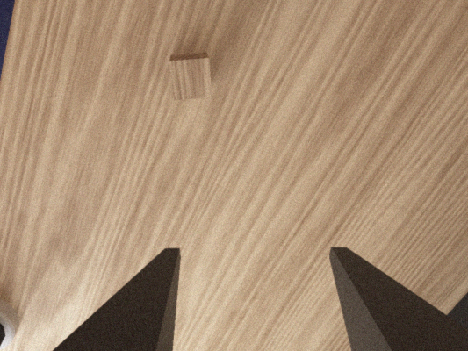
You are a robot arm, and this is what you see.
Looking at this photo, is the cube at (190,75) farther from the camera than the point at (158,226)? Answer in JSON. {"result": false}
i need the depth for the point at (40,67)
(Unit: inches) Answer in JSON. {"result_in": 14.2}
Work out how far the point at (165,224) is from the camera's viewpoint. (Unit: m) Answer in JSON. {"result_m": 0.459}
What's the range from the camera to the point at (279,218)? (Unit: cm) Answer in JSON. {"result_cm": 47.6}
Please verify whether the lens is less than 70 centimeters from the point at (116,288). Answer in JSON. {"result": true}
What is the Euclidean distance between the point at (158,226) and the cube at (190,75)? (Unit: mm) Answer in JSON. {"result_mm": 202}
